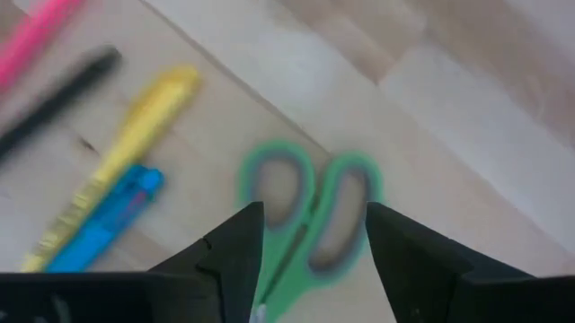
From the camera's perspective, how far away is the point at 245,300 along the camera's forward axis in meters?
0.08

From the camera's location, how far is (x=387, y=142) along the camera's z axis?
0.16 metres

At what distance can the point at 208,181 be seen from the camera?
0.15 metres

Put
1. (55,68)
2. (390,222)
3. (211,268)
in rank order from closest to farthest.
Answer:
(211,268) → (390,222) → (55,68)

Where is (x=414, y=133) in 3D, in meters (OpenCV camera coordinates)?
(0.068, -0.016, 0.156)

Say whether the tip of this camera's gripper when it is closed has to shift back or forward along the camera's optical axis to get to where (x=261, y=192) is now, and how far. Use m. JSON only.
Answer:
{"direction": "forward", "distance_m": 0.045}

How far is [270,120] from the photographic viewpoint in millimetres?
153

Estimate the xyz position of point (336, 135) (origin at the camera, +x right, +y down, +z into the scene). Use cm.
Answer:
(2.5, -1.4, 15.5)

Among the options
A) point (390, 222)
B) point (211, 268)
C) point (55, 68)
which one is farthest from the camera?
point (55, 68)

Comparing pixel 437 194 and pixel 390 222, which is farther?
pixel 437 194

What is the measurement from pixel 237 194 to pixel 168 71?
73 millimetres

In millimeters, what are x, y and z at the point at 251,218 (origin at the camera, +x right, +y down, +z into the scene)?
(-11, 17, 90)

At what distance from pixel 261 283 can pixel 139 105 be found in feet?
0.36

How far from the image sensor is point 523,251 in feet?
0.53

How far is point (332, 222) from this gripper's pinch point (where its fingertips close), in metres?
0.05

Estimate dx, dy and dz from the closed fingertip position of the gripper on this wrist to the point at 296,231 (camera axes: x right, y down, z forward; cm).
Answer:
(-0.6, 1.6, 4.0)

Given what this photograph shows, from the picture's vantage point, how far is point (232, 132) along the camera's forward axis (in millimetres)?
152

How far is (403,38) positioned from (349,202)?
0.09 meters

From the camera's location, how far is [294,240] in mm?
149

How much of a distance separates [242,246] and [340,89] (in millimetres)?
107

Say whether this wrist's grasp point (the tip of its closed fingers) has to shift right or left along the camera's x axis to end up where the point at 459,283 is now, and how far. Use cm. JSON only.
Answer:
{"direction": "right", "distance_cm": 2.3}

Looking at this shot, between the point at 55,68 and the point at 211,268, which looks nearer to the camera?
the point at 211,268

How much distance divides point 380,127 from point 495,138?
2.54 inches

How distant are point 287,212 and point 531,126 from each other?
0.464ft

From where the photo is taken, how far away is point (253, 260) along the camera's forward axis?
0.09 metres

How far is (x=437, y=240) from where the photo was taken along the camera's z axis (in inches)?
2.89
